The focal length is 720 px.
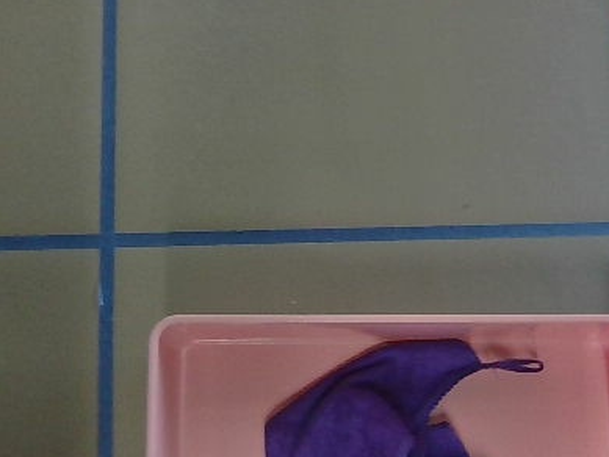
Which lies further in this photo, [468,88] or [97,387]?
[468,88]

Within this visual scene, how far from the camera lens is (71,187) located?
51.1cm

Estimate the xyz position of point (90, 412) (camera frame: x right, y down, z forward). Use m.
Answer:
(-0.141, 0.121, 0.485)

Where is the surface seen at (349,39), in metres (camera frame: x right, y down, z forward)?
(0.035, -0.145, 0.553)

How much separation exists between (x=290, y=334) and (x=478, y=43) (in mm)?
271

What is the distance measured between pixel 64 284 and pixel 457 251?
0.913 feet

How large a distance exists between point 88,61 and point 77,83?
0.019 meters

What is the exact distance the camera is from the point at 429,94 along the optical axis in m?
0.551

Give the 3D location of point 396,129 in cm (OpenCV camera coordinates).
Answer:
(7.0, -7.5, 54.3)

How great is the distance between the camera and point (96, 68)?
52.9 centimetres

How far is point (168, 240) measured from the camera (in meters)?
0.511

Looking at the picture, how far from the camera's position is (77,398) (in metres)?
0.486

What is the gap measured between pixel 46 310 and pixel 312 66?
25.8 cm

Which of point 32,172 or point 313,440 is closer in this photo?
point 313,440

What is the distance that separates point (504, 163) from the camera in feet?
1.790

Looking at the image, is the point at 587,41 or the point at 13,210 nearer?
the point at 13,210

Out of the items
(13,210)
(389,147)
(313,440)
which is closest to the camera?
(313,440)

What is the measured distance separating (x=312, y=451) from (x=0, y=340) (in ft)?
0.717

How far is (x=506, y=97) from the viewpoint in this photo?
0.556m

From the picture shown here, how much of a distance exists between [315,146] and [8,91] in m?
0.222

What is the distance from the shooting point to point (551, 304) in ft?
1.732

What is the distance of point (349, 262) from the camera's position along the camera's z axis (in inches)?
20.51

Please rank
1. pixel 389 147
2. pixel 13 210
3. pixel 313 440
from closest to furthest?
pixel 313 440 → pixel 13 210 → pixel 389 147
